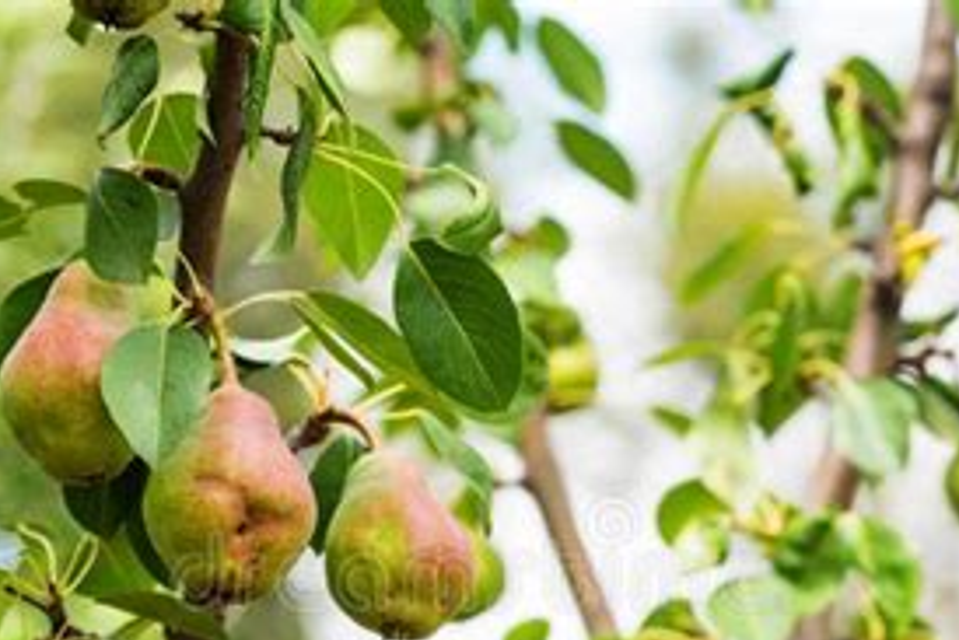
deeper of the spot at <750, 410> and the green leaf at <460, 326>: spot at <750, 410>
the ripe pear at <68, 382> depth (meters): 1.41
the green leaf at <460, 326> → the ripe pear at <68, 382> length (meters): 0.17
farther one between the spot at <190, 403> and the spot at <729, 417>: spot at <729, 417>
